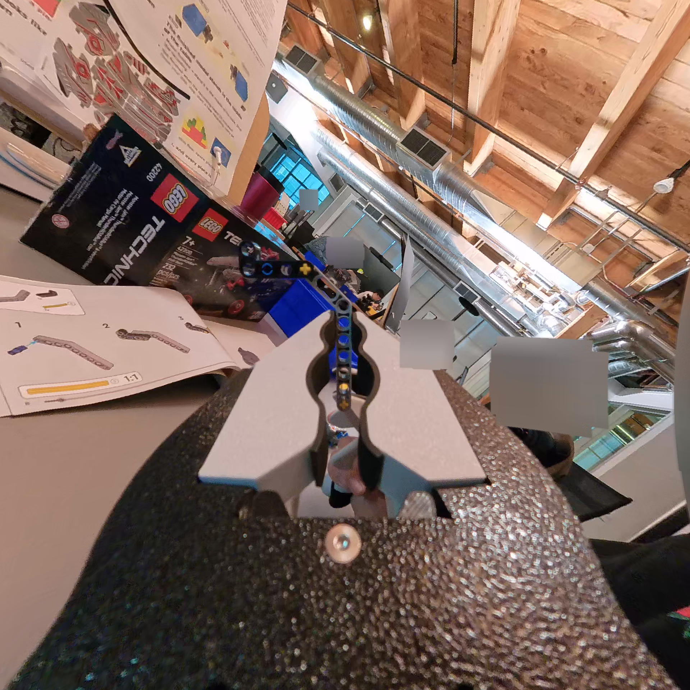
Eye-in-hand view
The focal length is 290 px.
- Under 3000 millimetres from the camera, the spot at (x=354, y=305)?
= No.
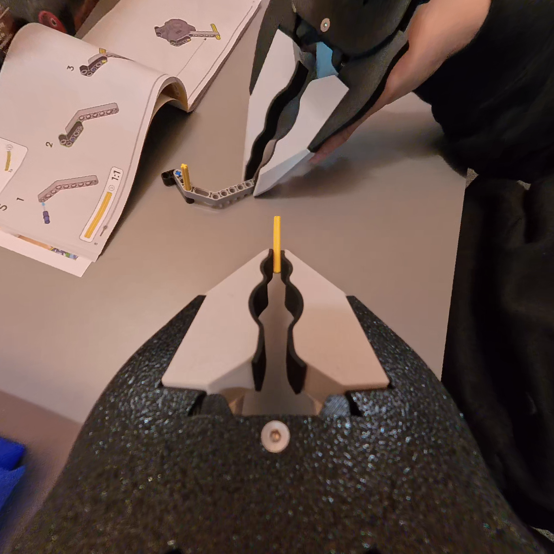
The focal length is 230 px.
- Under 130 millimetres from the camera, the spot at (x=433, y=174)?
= No.
